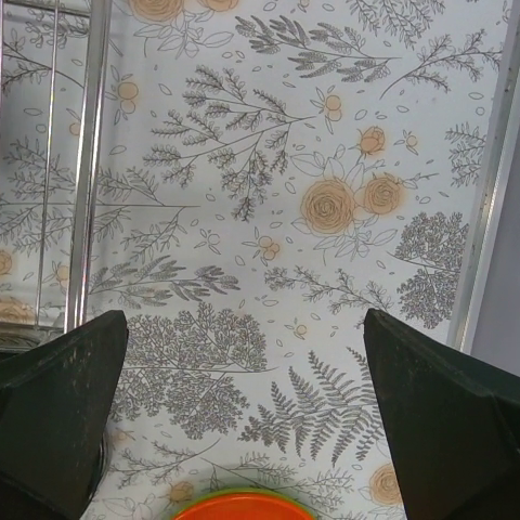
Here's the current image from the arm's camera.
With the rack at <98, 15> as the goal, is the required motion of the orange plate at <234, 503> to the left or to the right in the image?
left
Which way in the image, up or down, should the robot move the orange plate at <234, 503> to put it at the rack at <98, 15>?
up
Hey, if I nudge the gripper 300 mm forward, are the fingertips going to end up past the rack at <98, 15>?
yep
